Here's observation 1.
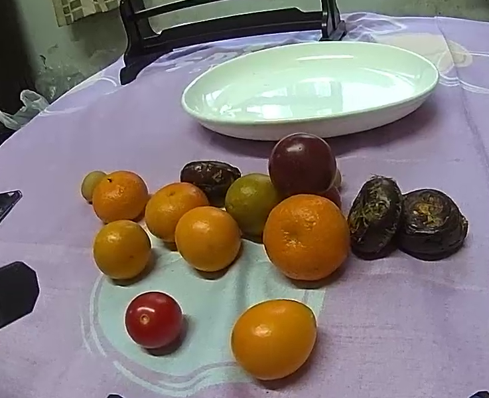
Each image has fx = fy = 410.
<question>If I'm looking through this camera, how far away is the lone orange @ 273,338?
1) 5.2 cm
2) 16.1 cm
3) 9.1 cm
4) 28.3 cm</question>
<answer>2) 16.1 cm</answer>
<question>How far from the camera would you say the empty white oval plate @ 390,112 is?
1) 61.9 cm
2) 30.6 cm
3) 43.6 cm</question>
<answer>2) 30.6 cm</answer>
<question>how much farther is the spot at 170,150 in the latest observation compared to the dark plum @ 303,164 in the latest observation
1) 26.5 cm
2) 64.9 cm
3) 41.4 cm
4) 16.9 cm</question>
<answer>4) 16.9 cm</answer>
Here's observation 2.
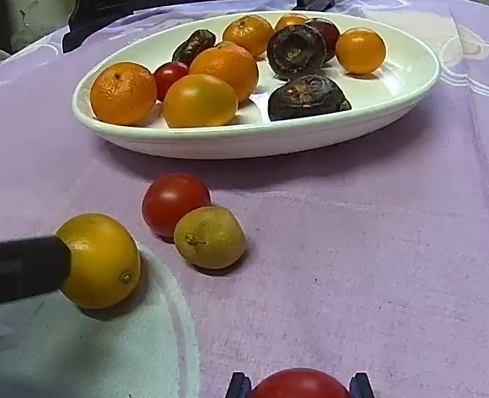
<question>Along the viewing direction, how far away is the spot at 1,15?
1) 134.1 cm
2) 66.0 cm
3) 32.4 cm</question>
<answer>1) 134.1 cm</answer>
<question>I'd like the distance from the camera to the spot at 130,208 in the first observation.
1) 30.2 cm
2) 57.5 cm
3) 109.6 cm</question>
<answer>1) 30.2 cm</answer>
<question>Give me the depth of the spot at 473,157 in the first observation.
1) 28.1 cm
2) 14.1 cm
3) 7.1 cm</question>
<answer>1) 28.1 cm</answer>
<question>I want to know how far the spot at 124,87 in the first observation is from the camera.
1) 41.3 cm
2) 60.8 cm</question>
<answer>2) 60.8 cm</answer>
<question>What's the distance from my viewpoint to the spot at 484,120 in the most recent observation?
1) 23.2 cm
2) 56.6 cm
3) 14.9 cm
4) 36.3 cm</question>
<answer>1) 23.2 cm</answer>
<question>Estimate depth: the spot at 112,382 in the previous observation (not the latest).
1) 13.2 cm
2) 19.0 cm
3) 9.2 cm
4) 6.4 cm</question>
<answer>2) 19.0 cm</answer>
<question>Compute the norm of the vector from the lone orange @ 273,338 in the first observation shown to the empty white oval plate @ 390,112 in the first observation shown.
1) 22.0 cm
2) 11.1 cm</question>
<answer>1) 22.0 cm</answer>
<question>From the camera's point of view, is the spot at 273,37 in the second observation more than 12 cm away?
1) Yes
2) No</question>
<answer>1) Yes</answer>
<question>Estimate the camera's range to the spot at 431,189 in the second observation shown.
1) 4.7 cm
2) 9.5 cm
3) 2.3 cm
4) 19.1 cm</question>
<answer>4) 19.1 cm</answer>
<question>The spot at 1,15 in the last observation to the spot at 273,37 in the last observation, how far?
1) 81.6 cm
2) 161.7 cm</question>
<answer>2) 161.7 cm</answer>
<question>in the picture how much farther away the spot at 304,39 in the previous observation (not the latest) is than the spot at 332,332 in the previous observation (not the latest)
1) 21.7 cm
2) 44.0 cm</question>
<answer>2) 44.0 cm</answer>
